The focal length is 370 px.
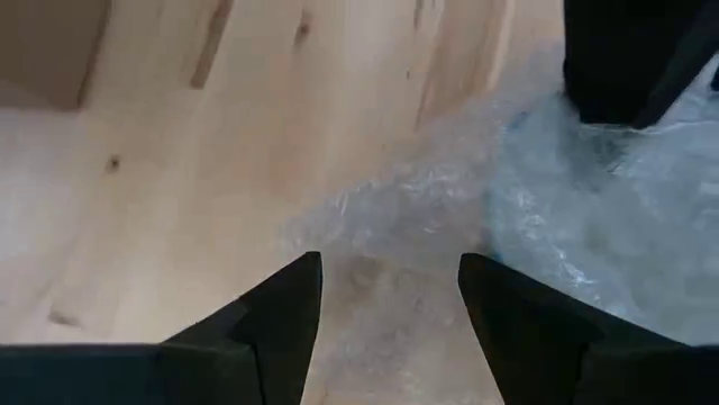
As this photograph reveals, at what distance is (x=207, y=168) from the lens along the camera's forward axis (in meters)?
0.220

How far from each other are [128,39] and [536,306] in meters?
0.277

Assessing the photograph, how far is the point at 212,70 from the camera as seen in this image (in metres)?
0.230

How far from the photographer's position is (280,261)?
21.2 cm

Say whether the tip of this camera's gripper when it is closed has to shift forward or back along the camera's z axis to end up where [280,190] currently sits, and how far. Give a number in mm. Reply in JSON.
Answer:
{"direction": "forward", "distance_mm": 109}

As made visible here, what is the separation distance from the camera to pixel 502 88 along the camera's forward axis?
23.1 centimetres

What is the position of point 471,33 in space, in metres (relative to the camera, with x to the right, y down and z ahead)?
(0.071, -0.113, 0.237)

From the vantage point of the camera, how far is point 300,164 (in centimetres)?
22.1

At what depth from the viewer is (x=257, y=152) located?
0.729ft

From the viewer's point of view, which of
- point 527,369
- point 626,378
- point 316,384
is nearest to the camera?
point 626,378

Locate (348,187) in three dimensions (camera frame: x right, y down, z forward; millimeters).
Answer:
(-8, -11, 219)

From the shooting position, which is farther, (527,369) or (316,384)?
(316,384)

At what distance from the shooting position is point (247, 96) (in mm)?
228

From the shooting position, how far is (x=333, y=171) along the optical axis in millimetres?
221

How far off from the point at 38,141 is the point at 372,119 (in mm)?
206

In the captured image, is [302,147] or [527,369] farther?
[302,147]

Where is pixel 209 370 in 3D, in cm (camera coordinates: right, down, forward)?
(-1.8, 2.0, 4.3)

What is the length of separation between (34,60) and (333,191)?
0.181 meters

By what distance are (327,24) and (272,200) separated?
12.1cm

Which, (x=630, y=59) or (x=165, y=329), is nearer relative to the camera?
(x=630, y=59)

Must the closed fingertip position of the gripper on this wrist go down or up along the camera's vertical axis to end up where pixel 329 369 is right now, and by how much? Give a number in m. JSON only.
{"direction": "down", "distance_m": 0.070}

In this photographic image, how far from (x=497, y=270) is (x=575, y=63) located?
63 millimetres

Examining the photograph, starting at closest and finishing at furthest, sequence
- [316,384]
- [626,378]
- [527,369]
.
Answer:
[626,378], [527,369], [316,384]

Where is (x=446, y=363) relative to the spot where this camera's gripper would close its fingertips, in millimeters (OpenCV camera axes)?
(35, 66, 84)

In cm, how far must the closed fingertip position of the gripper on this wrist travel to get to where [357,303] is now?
9.1

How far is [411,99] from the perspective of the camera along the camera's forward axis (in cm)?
22.9

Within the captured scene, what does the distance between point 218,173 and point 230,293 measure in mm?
71
